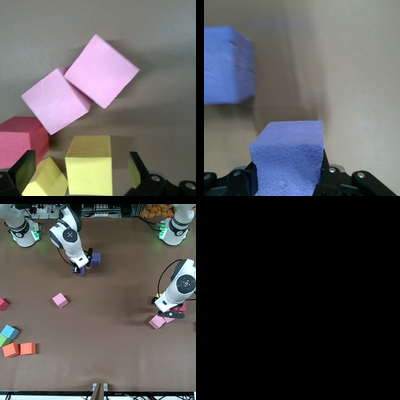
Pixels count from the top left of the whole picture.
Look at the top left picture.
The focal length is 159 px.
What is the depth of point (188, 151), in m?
0.25
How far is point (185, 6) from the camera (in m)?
0.20
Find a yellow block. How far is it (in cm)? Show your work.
Position in the image: (89, 163)
Edges: (66, 166), (112, 165)
Apparent span = √((112 − 66)² + (166 − 165)²) = 46 px
Real span ≈ 6.1 cm
Depth = focal length × real span ÷ apparent span = 159 × 6.1 ÷ 46 = 21.1 cm
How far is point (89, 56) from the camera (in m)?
0.17
